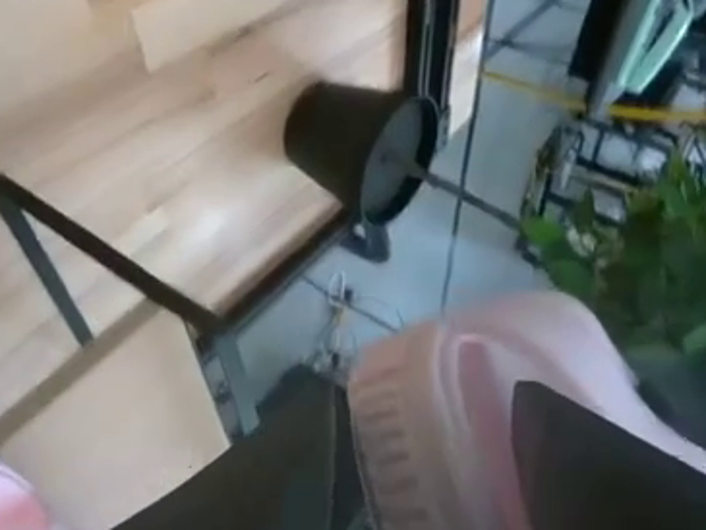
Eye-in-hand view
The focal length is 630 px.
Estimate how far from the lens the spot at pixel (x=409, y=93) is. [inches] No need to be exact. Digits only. 20
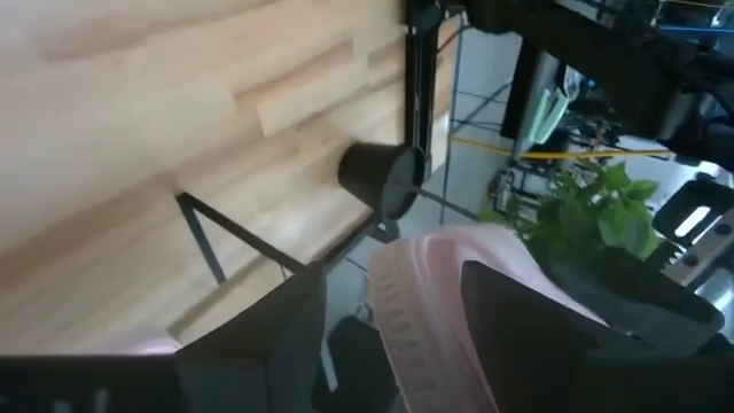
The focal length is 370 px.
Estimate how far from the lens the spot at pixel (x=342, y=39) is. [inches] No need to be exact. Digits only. 19
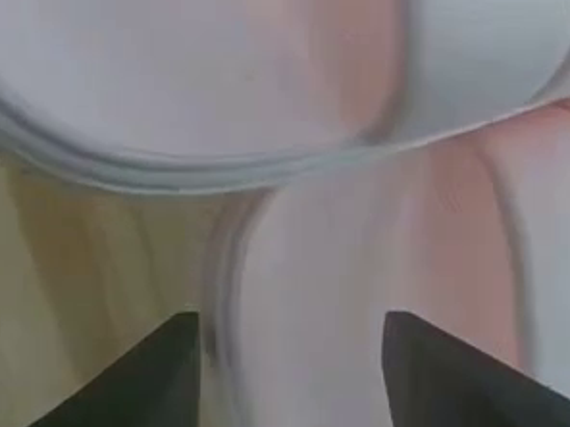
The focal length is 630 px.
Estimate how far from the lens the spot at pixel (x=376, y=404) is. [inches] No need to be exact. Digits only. 6
